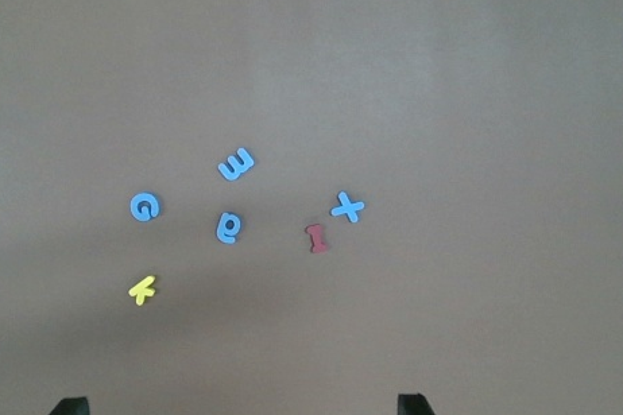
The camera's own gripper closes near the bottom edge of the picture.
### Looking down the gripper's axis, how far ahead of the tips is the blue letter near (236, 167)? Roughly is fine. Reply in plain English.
In the gripper's forward direction, the gap from the tips to the blue letter near (236, 167) measures 43cm.

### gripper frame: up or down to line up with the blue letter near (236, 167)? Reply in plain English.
In the gripper frame, pointing straight at the blue letter near (236, 167) requires the gripper to move up.

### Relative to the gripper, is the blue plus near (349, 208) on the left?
nope

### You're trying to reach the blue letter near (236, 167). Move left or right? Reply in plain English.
With respect to the fingers, the blue letter near (236, 167) is located on the left.

